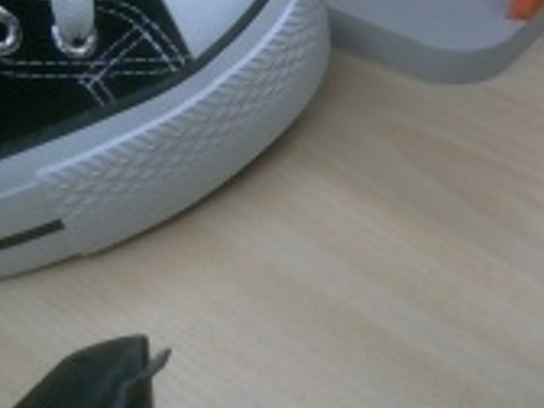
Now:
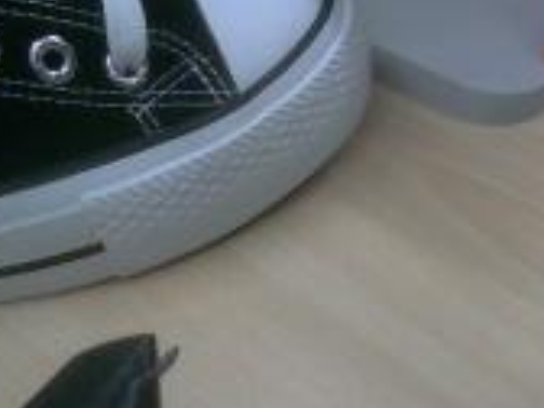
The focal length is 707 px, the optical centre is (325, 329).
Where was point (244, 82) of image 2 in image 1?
[198, 48]
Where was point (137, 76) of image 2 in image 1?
[86, 45]
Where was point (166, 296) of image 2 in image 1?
[132, 271]
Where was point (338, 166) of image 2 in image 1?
[301, 133]
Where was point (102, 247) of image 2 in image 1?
[61, 225]
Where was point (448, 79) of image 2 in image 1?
[408, 39]
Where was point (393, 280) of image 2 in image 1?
[361, 243]
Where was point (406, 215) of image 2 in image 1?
[372, 178]
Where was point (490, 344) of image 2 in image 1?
[462, 302]
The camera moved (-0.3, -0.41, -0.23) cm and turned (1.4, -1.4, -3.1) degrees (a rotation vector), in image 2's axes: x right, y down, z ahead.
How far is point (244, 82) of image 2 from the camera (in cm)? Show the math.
Same point in image 1: (198, 48)
Lens distortion: small
Without the rotation = (198, 48) rotated by (-1.4, 1.4, 3.1) degrees = (232, 63)
Parallax in y = 63 - 82 = -19 px
Pixels from centre = 63 - 329 = -266 px
Depth = (focal length · move down - pixels from centre · move ahead) / parallax = (707 · (-0.41) - (-266) · (-0.23)) / (-19) = (-289.87 - 61.18) / (-19) = -351.05 / (-19) = 18.5 cm
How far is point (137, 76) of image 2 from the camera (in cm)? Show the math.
Same point in image 1: (86, 45)
Lens distortion: small
Without the rotation = (86, 45) rotated by (-1.4, 1.4, 3.1) degrees = (122, 55)
Parallax in y = 55 - 76 = -21 px
Pixels from centre = 55 - 329 = -274 px
Depth = (focal length · move down - pixels from centre · move ahead) / parallax = (707 · (-0.41) - (-274) · (-0.23)) / (-21) = (-289.87 - 63.02) / (-21) = -352.89 / (-21) = 16.8 cm
